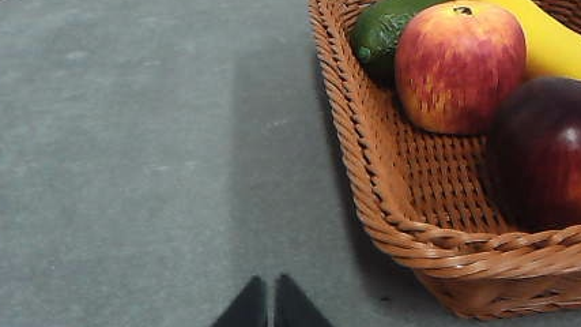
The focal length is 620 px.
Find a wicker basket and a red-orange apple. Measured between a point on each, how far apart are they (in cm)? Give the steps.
Wicker basket: pixel (426, 211), depth: about 30.1 cm
Red-orange apple: pixel (461, 49), depth: about 31.5 cm
Offset across the image: about 8.4 cm
Depth offset = 31.5 - 30.1 = 1.4 cm
Straight-line distance = sqrt(offset across the image^2 + depth offset^2) = sqrt(8.4^2 + 1.4^2) = 8.5 cm
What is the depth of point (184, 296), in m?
0.28
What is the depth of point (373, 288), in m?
0.28
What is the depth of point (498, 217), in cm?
29.3
